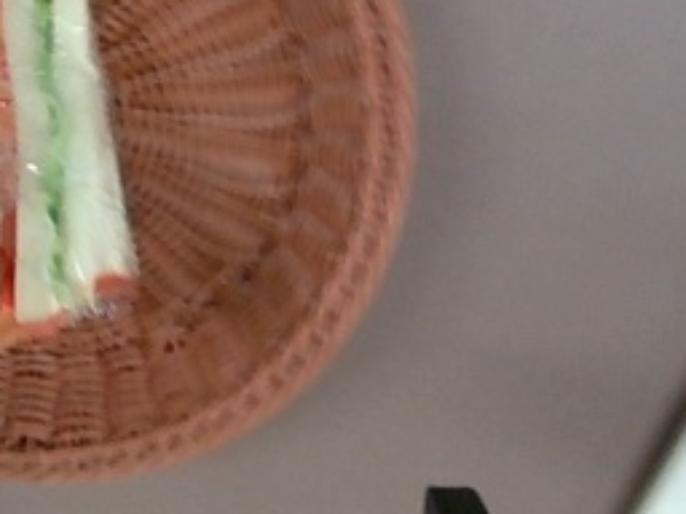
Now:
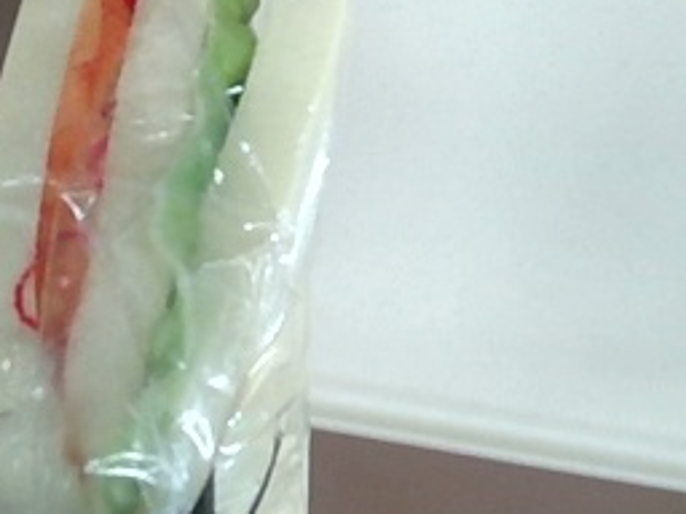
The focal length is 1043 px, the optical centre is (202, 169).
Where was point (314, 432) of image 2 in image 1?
out of view
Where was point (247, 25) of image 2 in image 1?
out of view
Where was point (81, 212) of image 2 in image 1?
out of view
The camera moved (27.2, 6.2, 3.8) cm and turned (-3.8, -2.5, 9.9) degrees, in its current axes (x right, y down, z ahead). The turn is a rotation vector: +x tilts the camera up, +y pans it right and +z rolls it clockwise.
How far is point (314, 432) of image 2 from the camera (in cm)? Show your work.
Same point in image 1: out of view, so can't triangulate
Depth by eye ≈ 45.7 cm
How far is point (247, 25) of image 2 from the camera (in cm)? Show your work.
Same point in image 1: out of view, so can't triangulate
Depth by eye ≈ 15.3 cm
